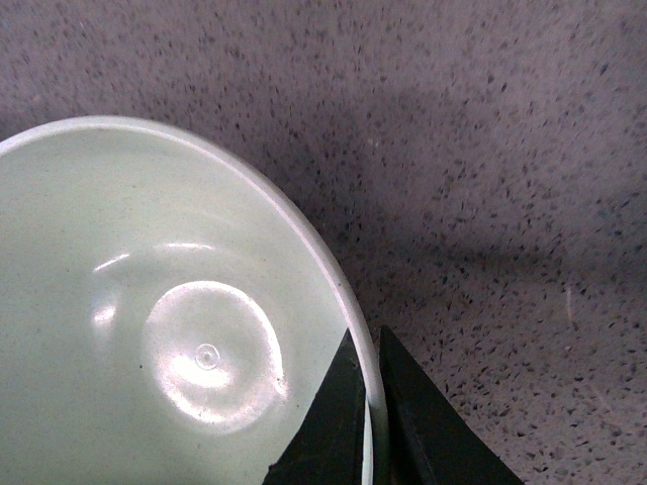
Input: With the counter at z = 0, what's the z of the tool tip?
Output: Approximately 5.3 cm
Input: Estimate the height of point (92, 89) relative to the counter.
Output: Approximately 0.0 cm
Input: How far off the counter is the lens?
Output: Approximately 15.4 cm
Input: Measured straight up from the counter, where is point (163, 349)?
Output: Approximately 2.1 cm
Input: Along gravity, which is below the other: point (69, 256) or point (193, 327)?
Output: Point (193, 327)
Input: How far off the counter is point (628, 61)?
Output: Approximately 0.0 cm
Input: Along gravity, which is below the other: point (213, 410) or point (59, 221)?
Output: Point (213, 410)
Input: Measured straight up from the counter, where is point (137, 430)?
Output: Approximately 2.3 cm
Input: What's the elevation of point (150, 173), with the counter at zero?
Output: Approximately 6.0 cm
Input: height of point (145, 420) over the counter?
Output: Approximately 2.2 cm
